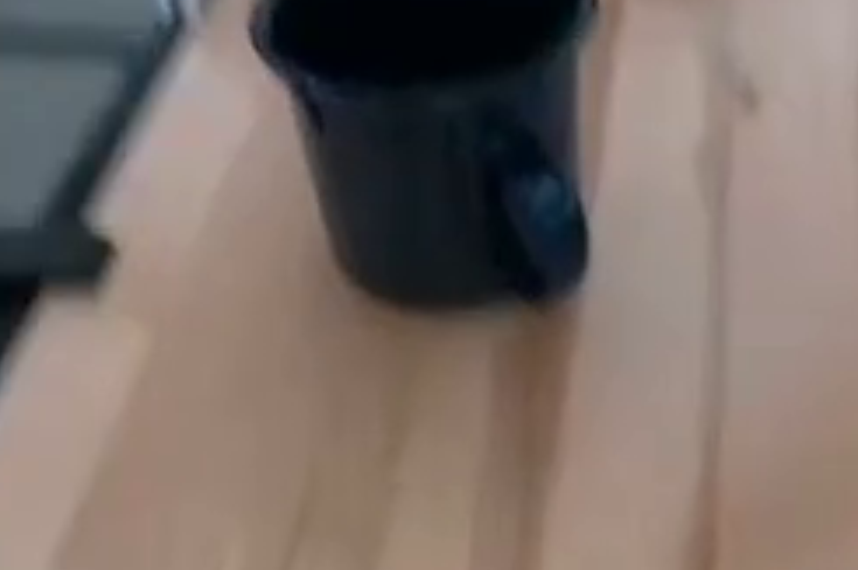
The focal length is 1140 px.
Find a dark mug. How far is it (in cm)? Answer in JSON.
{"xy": [421, 22], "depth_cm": 36.6}
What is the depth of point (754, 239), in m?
0.388
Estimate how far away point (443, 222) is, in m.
0.335
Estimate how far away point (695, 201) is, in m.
0.400
